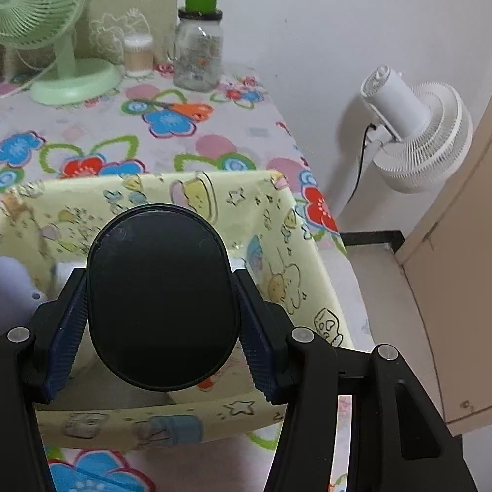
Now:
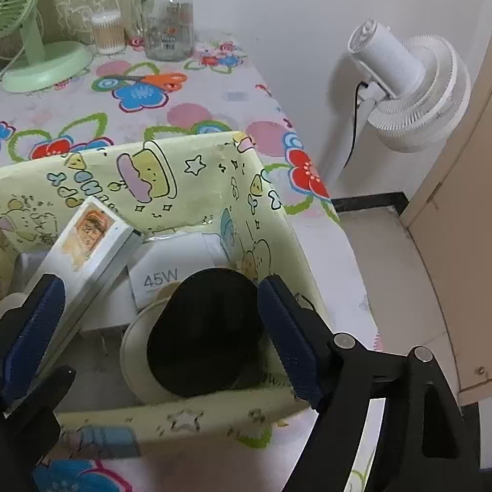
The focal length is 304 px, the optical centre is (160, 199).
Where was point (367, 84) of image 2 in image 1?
[375, 127]
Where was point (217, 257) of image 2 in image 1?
hidden
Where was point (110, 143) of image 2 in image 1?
[141, 166]
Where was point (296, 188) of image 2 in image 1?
[310, 221]
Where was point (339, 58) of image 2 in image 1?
[350, 100]
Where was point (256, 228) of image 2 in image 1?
[288, 255]
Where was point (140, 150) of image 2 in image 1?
[192, 179]
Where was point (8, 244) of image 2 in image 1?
[48, 252]
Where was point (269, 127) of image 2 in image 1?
[288, 164]
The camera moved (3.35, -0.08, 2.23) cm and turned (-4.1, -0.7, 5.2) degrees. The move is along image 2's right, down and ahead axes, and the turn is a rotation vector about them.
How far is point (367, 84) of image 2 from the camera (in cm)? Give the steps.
Match in image 1: (375, 127)
Lens distortion: too large to triangulate
Depth by eye ≈ 47.7 cm
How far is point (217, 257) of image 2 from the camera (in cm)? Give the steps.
Match in image 1: hidden, so can't triangulate
Depth by eye ≈ 20.0 cm
